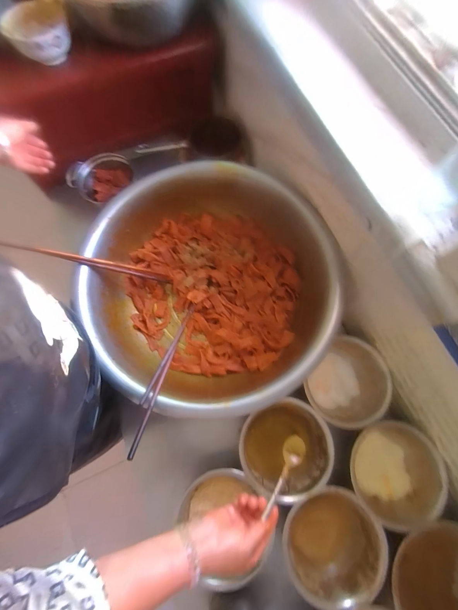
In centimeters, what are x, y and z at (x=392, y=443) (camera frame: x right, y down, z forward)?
(37.5, 32.0, 60.6)

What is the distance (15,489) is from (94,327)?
37.9 cm

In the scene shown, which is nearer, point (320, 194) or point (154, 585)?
point (154, 585)

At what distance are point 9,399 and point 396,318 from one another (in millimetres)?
544

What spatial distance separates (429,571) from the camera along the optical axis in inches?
22.15

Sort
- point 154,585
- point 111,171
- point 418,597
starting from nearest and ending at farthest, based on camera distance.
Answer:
point 154,585 → point 418,597 → point 111,171

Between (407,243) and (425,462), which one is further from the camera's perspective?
(425,462)

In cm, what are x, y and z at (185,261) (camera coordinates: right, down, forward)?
(-11.9, -12.0, 72.6)

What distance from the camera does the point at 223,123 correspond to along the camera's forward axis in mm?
765

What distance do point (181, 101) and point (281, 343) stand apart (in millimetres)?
746

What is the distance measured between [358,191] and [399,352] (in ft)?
1.062

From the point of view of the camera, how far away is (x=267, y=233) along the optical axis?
0.699 m

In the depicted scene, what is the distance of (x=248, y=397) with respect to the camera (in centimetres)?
48.8

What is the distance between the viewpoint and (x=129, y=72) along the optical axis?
0.675 metres

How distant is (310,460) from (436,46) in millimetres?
852

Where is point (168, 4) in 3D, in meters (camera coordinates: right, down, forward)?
(-0.124, -0.612, 0.536)

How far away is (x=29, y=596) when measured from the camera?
247 millimetres

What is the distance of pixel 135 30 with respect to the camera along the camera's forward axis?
586 mm

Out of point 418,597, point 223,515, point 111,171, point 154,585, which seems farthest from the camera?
point 111,171

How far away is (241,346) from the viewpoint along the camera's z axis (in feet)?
2.096

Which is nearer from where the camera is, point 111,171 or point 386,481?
point 386,481

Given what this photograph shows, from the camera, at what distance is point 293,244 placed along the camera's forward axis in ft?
2.243

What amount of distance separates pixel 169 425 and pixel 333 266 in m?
0.629
